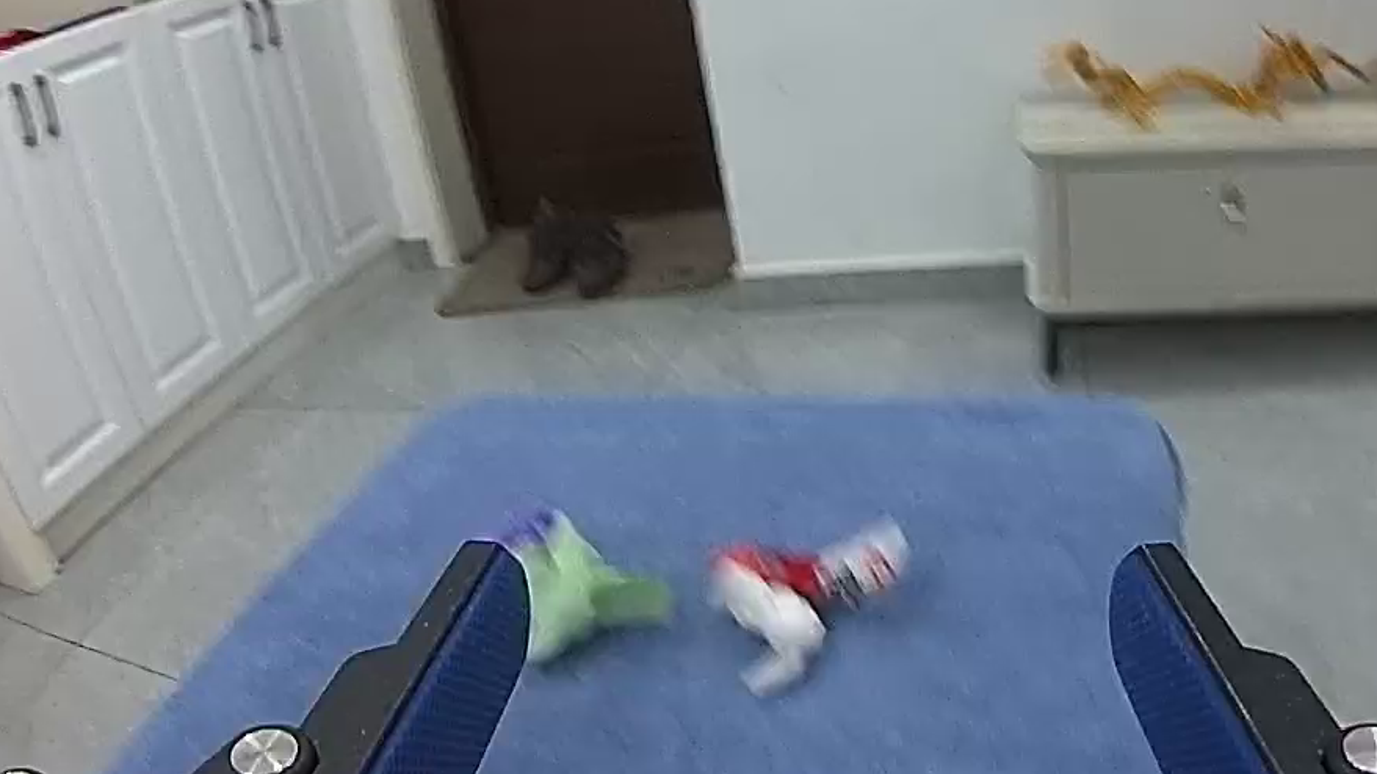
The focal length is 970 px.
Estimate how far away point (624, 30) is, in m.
2.44
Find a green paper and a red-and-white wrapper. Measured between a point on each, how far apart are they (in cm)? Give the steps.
Green paper: pixel (594, 593), depth ≈ 50.4 cm
Red-and-white wrapper: pixel (805, 589), depth ≈ 50.2 cm
Gap in the image plane ≈ 11.6 cm
Depth gap = 50.4 - 50.2 = 0.2 cm
Total distance = √(gap in the image plane² + depth gap²) = √(11.6² + 0.2²) = 11.6 cm
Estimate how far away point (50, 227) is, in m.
1.40
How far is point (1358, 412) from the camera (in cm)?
136.9
